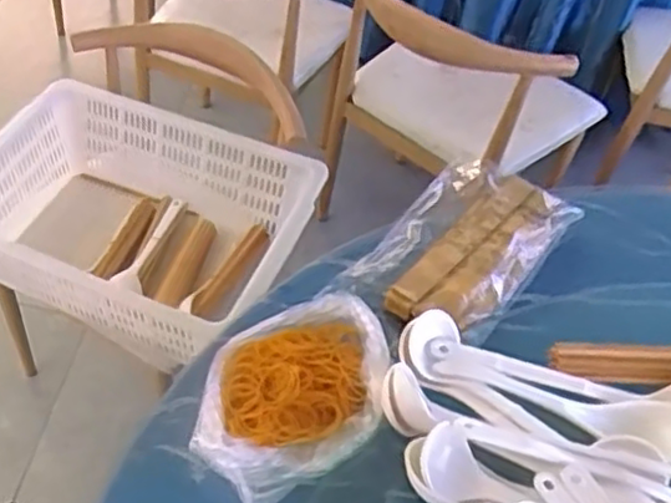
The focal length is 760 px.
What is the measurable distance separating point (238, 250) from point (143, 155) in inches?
10.05

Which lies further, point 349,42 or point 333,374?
point 349,42

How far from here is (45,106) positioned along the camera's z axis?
1.30 m

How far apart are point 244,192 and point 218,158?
0.251ft

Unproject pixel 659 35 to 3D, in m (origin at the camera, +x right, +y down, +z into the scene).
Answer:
(0.733, -0.506, 2.048)

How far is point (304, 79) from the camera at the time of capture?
5.948 feet

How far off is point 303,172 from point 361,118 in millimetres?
482

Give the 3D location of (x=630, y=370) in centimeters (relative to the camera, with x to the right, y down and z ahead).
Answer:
(29.9, 12.8, 88.9)

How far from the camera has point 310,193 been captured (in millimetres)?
1260

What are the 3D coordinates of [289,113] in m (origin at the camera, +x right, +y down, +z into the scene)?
(-0.091, -0.244, 1.387)

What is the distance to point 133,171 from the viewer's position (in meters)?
1.41

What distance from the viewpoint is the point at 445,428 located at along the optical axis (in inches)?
29.94

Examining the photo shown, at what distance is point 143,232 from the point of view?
1.35 m

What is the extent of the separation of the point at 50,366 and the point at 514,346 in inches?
41.67

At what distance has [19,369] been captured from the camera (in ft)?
5.23

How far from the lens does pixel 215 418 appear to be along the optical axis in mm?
772

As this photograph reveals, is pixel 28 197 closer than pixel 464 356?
No

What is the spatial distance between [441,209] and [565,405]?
32.1 centimetres

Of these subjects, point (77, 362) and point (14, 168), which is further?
point (77, 362)

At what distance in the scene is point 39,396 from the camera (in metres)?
1.58

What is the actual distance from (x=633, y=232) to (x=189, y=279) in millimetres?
674

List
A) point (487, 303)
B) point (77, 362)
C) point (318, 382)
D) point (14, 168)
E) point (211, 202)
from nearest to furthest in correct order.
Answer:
point (318, 382) → point (487, 303) → point (14, 168) → point (211, 202) → point (77, 362)

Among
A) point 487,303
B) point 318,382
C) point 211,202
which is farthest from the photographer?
point 211,202
